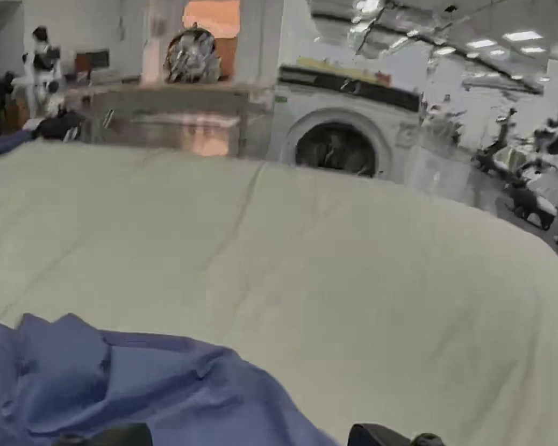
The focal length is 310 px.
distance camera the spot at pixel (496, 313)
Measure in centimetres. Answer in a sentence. Its depth is about 34.7 cm.
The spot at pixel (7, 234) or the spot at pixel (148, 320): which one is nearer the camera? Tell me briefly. The spot at pixel (148, 320).
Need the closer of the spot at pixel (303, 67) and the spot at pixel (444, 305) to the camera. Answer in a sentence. The nearer one is the spot at pixel (444, 305).
